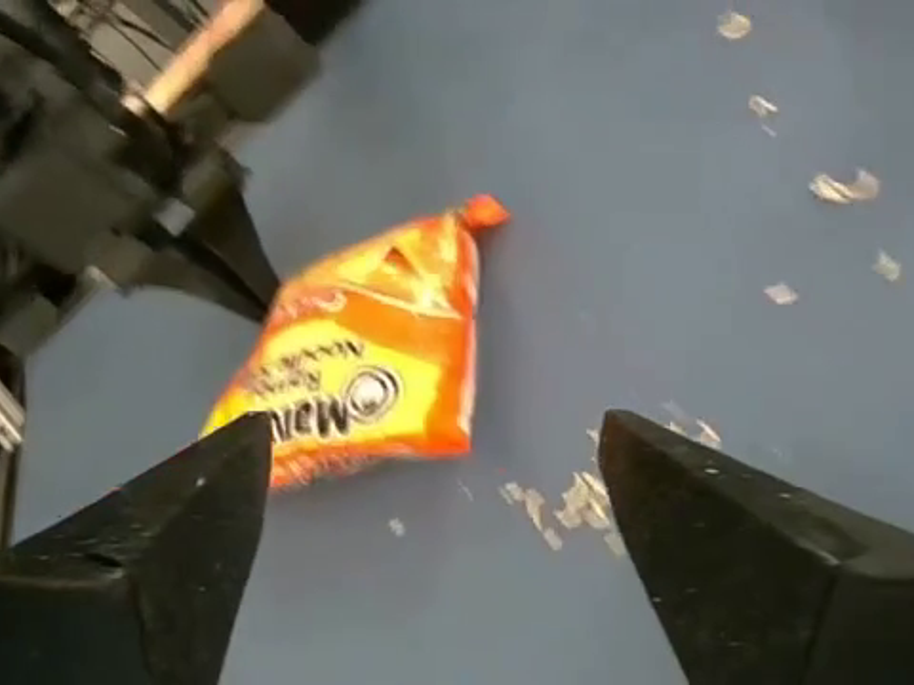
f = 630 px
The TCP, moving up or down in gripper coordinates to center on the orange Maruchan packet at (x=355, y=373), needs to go 3.2 cm down.
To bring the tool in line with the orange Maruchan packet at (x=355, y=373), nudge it left.
